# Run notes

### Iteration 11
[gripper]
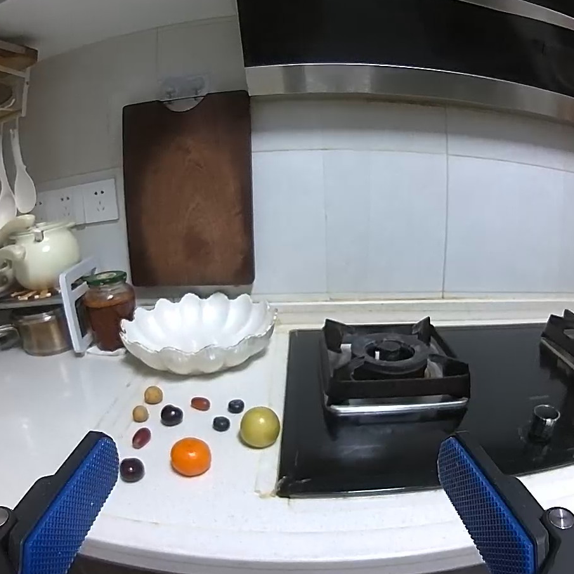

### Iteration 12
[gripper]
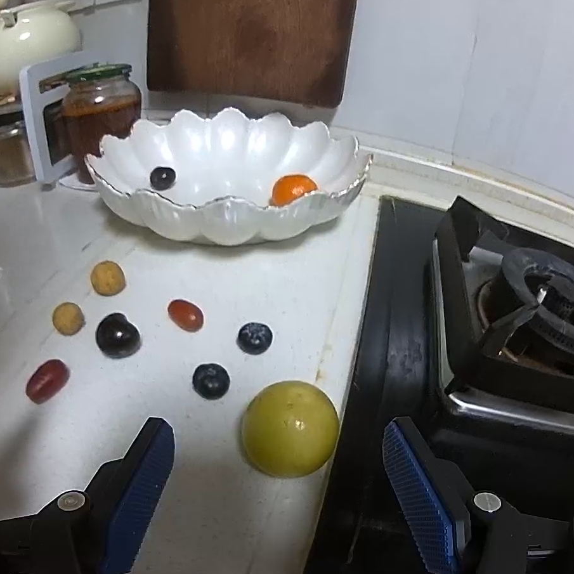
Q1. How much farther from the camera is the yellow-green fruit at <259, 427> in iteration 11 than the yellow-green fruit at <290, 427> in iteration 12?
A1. 0.267 m

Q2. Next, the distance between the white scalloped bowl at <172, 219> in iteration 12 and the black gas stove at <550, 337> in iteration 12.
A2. approx. 0.286 m

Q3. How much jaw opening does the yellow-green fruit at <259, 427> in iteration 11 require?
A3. approx. 0.049 m

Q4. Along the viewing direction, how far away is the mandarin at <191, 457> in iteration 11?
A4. approx. 0.397 m

